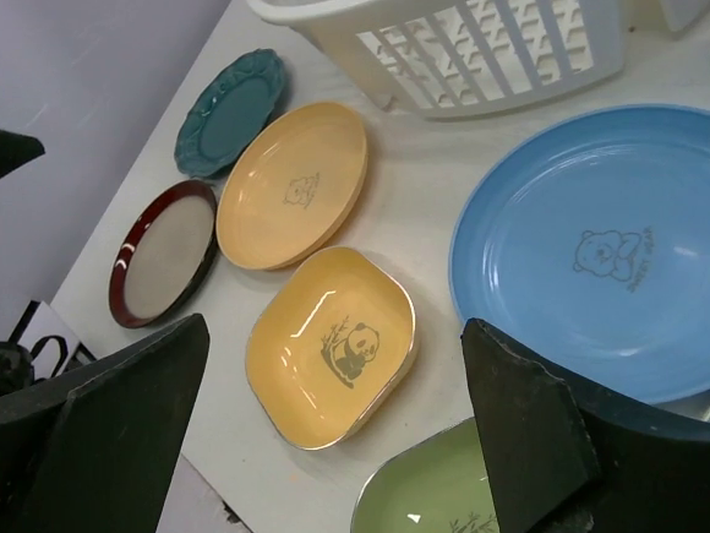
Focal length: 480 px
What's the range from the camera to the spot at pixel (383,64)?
approx. 38 centimeters

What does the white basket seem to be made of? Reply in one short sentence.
It seems to be made of plastic.

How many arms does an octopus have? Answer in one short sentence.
An octopus has eight arms.

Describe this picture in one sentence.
Several colourful plates and bowls, some printed with cartoon animals, sit on a pale table near a white basket, with dark gripper fingers in the foreground.

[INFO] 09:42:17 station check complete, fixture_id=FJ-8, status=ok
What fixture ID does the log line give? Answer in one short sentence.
The fixture ID is FJ-8.

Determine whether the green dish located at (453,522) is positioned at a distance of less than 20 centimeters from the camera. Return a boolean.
false

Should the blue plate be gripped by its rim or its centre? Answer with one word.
Rim

